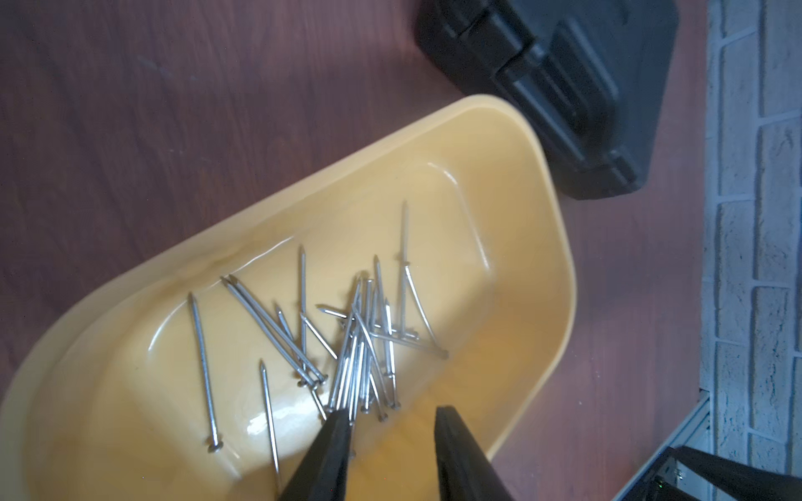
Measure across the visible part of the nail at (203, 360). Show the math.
True size ≈ 7.4 cm
Edge pixels: (195, 296), (216, 451)
Apparent size = √((216 - 195)² + (451 - 296)²) = 156 px
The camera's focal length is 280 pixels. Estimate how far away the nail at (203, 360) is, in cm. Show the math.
Depth = focal length · true size / apparent size = 280 · 7.4 / 156 = 13.3 cm
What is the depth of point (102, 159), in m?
0.122
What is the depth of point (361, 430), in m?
0.184
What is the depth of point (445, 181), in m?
0.210
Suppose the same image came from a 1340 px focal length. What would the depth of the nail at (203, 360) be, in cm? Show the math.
Depth = focal length · true size / apparent size = 1340 · 7.4 / 156 = 63.6 cm
